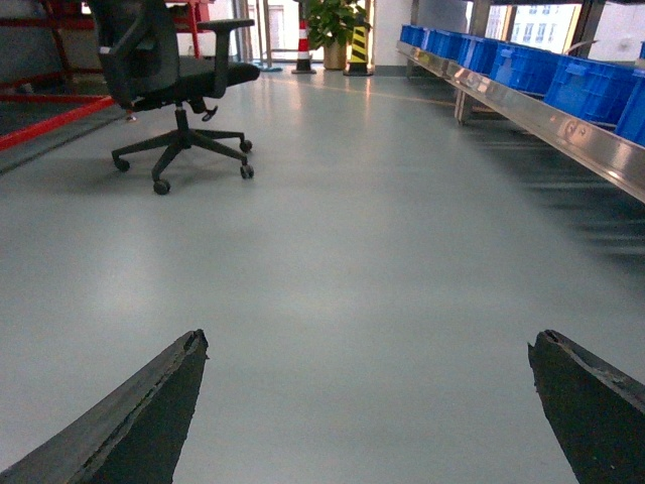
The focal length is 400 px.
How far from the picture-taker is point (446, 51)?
246.5 cm

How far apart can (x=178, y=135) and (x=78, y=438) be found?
74.10 inches

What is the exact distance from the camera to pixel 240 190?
5.390 ft

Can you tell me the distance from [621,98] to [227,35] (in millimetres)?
1337

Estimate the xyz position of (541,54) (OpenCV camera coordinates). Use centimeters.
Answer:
(79.6, -73.4, 150.1)

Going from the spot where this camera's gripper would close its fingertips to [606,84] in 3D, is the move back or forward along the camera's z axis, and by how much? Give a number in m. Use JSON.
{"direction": "forward", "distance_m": 1.040}

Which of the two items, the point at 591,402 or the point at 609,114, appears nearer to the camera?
the point at 591,402

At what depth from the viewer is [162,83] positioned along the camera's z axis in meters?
1.458

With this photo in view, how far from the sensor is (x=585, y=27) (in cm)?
225.9

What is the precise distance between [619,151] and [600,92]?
28.4 centimetres

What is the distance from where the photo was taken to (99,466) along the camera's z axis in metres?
0.065

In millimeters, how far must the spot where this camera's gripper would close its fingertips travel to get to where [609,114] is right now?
1412

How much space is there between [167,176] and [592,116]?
5.268ft

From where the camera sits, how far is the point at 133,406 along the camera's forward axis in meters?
0.074

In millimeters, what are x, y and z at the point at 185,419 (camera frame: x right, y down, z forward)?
(-33, 39, 91)

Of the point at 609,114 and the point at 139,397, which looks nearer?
the point at 139,397

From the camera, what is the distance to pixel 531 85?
154.7cm

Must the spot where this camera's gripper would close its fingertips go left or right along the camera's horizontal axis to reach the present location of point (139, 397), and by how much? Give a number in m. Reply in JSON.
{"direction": "left", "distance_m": 0.045}

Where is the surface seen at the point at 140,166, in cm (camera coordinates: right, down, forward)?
(-88.1, -38.8, 186.8)

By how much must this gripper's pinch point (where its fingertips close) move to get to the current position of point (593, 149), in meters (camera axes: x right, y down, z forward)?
(0.703, -0.295, 0.980)

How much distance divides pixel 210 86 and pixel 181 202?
1.547ft

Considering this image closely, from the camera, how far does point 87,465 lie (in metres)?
0.063

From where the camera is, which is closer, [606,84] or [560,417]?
[560,417]

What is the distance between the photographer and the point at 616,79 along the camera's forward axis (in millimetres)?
1118

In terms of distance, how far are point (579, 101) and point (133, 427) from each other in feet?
4.943
